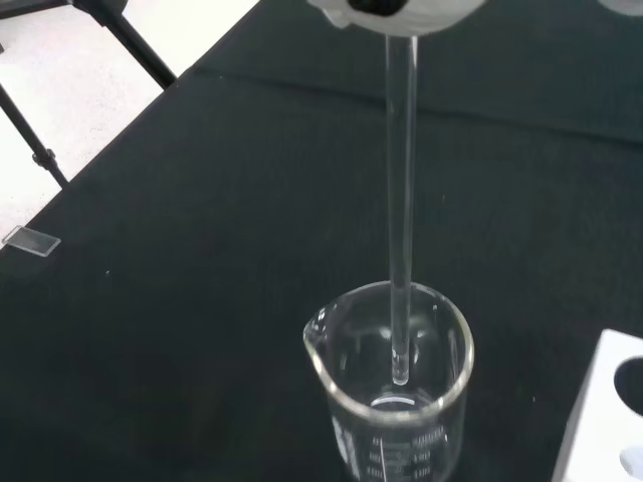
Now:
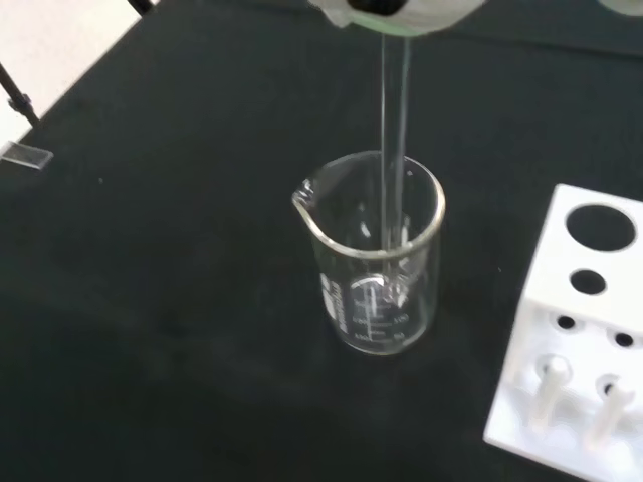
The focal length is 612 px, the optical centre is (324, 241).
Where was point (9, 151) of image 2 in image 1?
[16, 236]
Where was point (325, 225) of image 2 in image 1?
[334, 367]
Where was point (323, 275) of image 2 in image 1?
[334, 418]
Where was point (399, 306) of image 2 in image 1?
[420, 460]
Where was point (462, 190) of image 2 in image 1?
[492, 299]
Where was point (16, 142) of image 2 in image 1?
[24, 226]
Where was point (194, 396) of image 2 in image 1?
out of view
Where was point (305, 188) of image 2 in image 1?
[318, 319]
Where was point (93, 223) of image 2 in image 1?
[95, 324]
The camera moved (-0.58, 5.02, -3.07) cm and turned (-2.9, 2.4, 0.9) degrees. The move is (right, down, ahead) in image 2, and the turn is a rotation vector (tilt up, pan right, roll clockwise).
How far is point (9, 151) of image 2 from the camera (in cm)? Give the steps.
Same point in image 1: (16, 236)
Lens distortion: small
With the camera's turn undone = (16, 236) rotated by (2.9, -2.4, -0.9) degrees = (-18, 210)
Parallax in y = 210 - 151 = 59 px
Pixels from centre = 210 - 241 = -31 px
Depth = (focal length · move down - pixels from centre · move ahead) / parallax = (612 · 5.02 - (-31) · (-3.07)) / 59 = (3072.24 - 95.17) / 59 = 2977.07 / 59 = 50.5 cm
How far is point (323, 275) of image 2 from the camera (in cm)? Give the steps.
Same point in image 1: (334, 418)
Lens distortion: small
With the camera's turn undone = (334, 418) rotated by (2.9, -2.4, -0.9) degrees = (311, 385)
Parallax in y = 385 - 275 = 110 px
Pixels from centre = 385 - 241 = 144 px
Depth = (focal length · move down - pixels from centre · move ahead) / parallax = (612 · 5.02 - 144 · (-3.07)) / 110 = (3072.24 - (-442.08)) / 110 = 3514.32 / 110 = 31.9 cm
